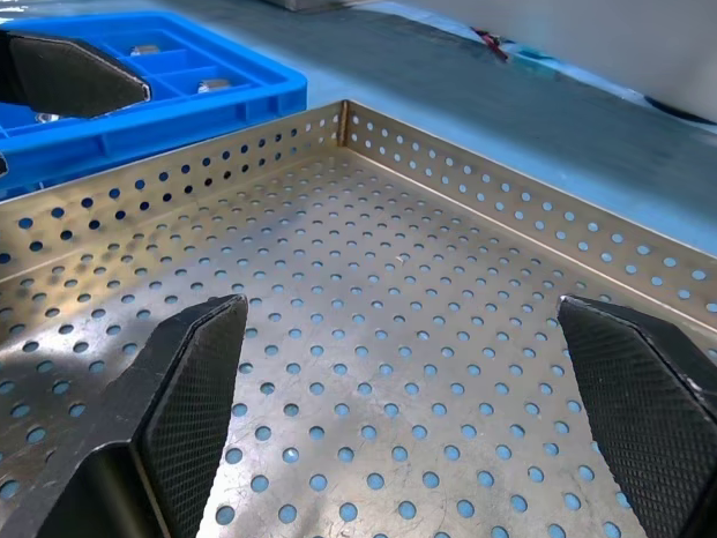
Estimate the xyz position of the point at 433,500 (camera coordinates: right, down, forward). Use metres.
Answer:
(0.028, 0.088, 0.174)

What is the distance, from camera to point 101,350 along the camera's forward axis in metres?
0.205

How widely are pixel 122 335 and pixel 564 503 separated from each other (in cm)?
20.2

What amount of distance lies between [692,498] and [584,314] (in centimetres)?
3.6

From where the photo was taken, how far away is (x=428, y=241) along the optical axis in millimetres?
296

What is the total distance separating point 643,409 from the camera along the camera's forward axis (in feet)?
0.241

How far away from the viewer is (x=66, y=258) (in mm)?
244

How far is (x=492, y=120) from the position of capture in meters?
0.459

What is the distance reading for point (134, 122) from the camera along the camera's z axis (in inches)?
9.67

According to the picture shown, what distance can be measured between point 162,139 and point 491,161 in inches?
8.20

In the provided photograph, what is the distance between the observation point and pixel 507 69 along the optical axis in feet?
1.976

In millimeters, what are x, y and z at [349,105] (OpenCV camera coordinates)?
(-7, -129, 359)

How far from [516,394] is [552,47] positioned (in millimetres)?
563

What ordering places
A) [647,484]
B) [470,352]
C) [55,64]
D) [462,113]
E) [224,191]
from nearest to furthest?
[647,484] < [55,64] < [470,352] < [224,191] < [462,113]

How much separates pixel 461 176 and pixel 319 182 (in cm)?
10.2

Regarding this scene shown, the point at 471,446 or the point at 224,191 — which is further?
the point at 224,191

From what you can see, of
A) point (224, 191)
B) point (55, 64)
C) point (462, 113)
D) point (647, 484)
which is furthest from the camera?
point (462, 113)

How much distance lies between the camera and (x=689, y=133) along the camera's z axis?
0.493m

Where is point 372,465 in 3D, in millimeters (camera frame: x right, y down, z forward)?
(5, 78, 181)

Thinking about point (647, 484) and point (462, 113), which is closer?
point (647, 484)

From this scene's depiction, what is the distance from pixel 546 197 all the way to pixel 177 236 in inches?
9.09

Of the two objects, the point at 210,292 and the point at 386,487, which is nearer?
the point at 386,487

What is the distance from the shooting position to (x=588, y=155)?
42.0 centimetres
